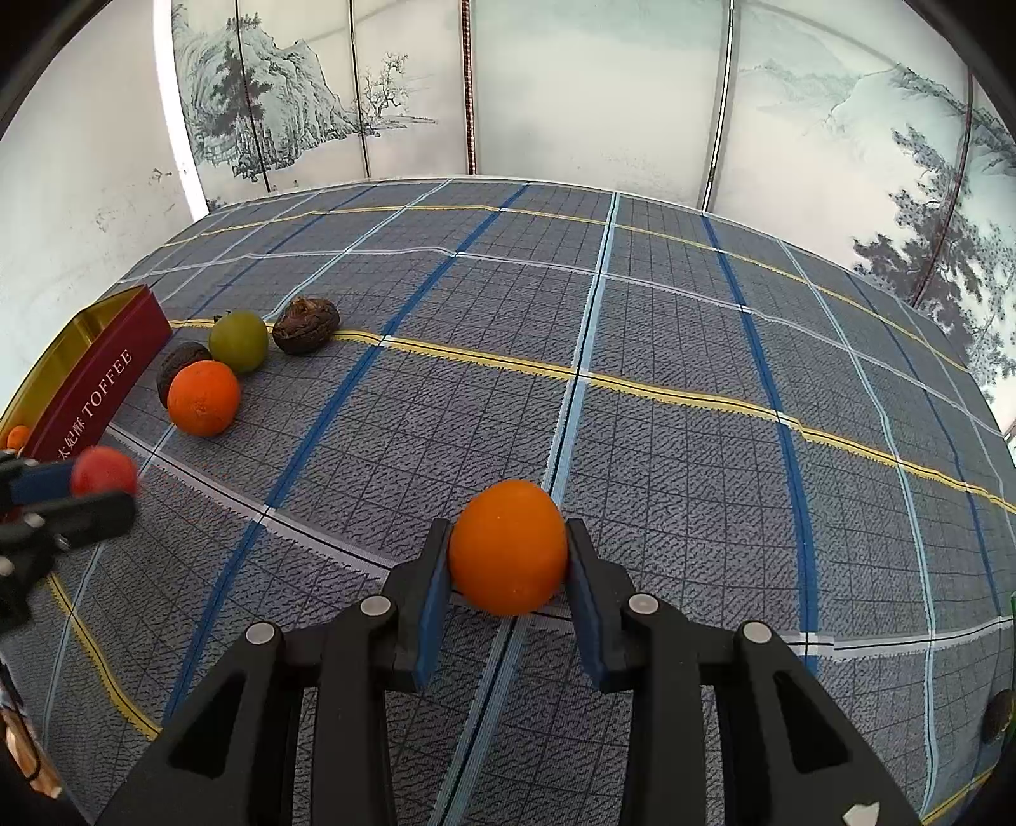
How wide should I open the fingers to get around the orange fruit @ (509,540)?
3.2 centimetres.
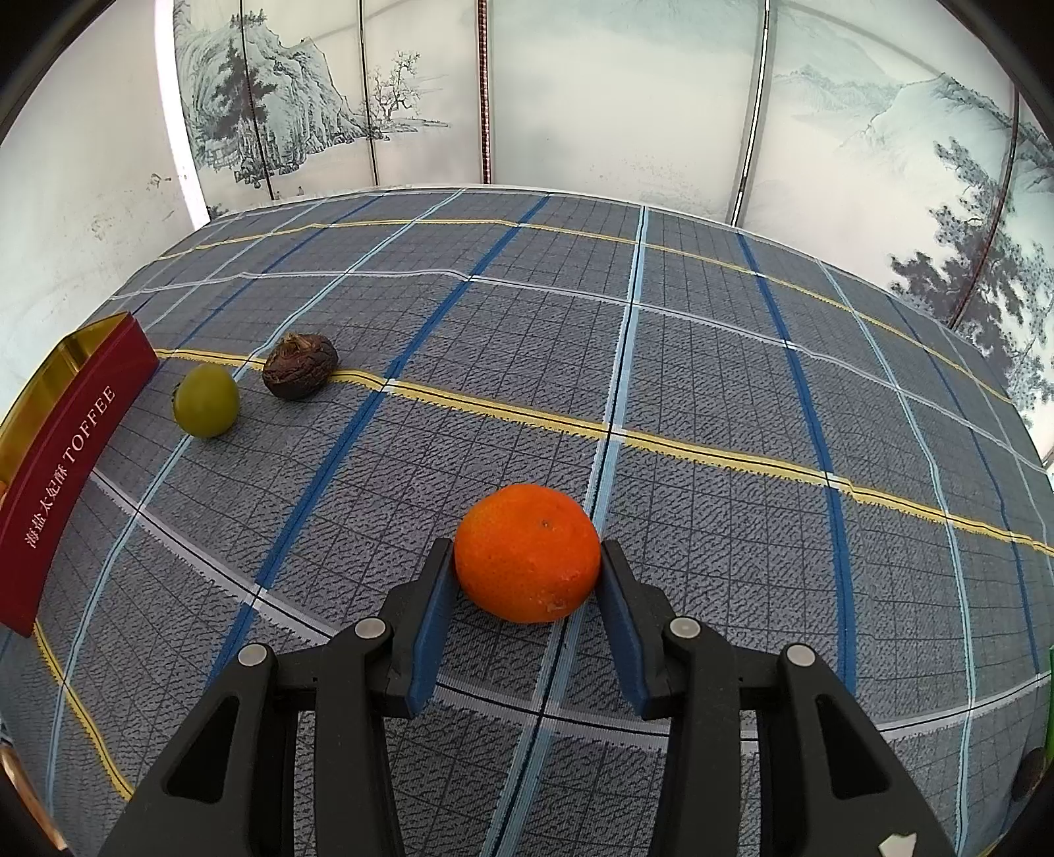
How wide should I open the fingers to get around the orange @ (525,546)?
3.9 centimetres.
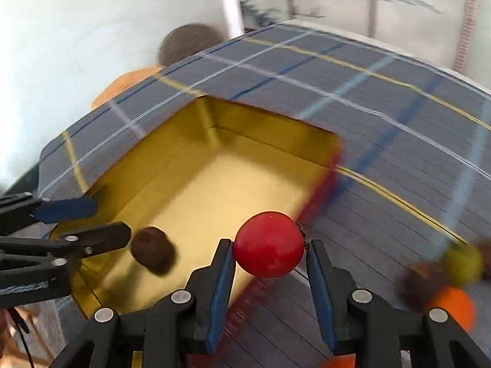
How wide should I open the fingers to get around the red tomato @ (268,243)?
3.0 centimetres.
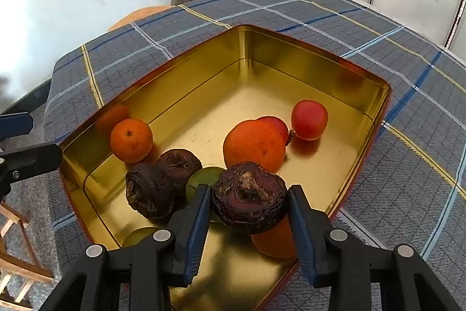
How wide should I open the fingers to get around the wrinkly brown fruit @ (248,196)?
3.7 centimetres.
